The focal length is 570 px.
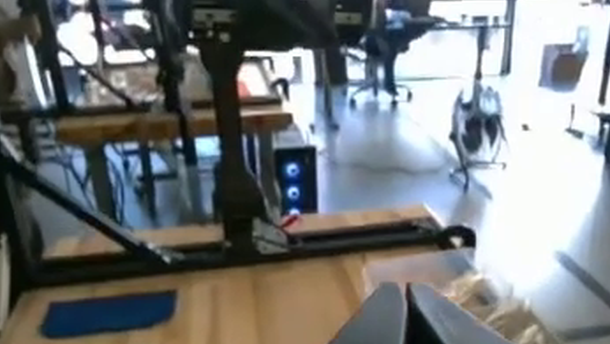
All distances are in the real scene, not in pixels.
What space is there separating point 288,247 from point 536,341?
1.577 feet

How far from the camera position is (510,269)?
2.577 meters

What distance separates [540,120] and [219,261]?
4.328 metres

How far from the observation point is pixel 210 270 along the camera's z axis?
1.015m

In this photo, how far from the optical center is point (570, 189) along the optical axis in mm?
3418

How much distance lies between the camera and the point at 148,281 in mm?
989

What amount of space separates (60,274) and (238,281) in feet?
0.982

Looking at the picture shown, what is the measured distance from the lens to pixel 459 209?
3.220 metres

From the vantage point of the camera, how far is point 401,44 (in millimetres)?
4841

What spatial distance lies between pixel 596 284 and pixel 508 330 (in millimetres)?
1993

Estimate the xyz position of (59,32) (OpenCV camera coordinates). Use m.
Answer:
(-0.817, -0.463, 2.038)

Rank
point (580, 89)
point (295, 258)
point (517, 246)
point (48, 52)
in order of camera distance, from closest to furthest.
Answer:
point (295, 258), point (48, 52), point (517, 246), point (580, 89)

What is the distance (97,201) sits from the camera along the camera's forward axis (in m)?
2.052

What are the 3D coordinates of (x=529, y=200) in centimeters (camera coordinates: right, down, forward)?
(134.7, 16.7, 331.0)

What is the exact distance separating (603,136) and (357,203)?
222.6 centimetres

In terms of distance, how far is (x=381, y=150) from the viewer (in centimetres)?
426.5

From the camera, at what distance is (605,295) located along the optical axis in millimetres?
2325

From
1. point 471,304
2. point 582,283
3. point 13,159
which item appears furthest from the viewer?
point 582,283

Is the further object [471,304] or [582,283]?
[582,283]

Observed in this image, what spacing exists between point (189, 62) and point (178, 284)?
64.19 inches

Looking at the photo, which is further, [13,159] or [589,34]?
[589,34]

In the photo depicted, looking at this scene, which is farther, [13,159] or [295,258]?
[295,258]

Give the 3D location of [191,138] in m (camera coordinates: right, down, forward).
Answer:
(-0.376, -0.110, 1.992)
